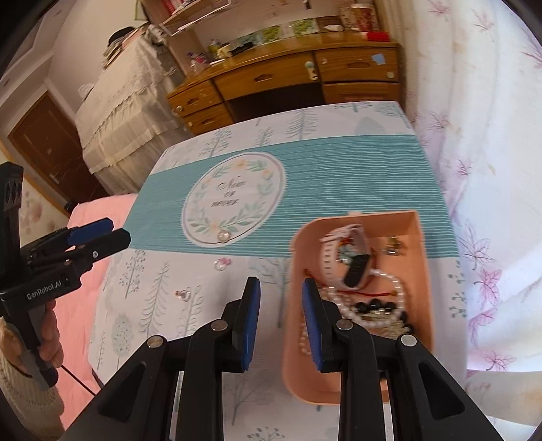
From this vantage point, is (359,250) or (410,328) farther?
(359,250)

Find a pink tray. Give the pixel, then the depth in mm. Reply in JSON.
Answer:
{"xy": [418, 237], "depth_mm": 173}

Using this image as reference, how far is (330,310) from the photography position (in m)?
0.089

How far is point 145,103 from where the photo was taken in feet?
3.278

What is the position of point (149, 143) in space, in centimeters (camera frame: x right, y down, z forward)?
(-81.4, -52.4, 119.6)

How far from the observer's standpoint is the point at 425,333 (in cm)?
13.1

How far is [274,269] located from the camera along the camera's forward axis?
257mm

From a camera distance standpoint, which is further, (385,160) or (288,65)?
(288,65)

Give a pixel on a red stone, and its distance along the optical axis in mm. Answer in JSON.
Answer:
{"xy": [183, 294], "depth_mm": 283}

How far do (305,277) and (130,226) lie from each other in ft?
1.486

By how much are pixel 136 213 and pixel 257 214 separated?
1.184 feet

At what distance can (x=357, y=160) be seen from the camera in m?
0.307

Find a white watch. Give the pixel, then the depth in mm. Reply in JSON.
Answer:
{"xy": [332, 258], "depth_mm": 174}

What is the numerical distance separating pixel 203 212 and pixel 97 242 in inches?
9.24

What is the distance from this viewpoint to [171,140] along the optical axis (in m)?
1.195

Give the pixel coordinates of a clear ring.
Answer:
[222, 264]

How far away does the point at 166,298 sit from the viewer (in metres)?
0.290

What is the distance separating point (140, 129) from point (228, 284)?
1.335 meters

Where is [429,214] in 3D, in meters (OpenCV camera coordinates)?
(0.202, -0.010, 0.219)

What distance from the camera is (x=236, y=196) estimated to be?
353 mm

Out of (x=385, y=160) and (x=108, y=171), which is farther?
(x=108, y=171)
